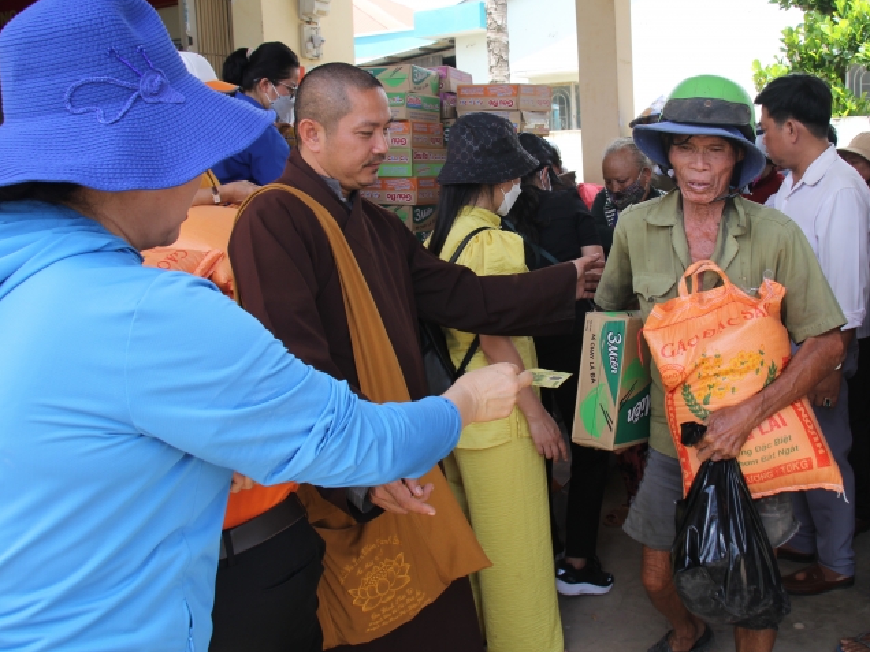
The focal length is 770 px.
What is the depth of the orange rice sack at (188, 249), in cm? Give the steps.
Edge pixels: (142, 255), (227, 255)
Physical span ≈ 23.5 cm
Span in the image = 227 − 142 = 85 px
Distance = focal length × physical span ÷ span in the image = 770 × 23.5 ÷ 85 = 212.9 cm
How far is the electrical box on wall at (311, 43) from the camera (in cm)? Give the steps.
Edge pixels: (312, 22), (312, 59)
Physical span ≈ 32.7 cm
Span in the image = 59 − 22 = 37 px
Distance = focal length × physical span ÷ span in the image = 770 × 32.7 ÷ 37 = 680.5 cm
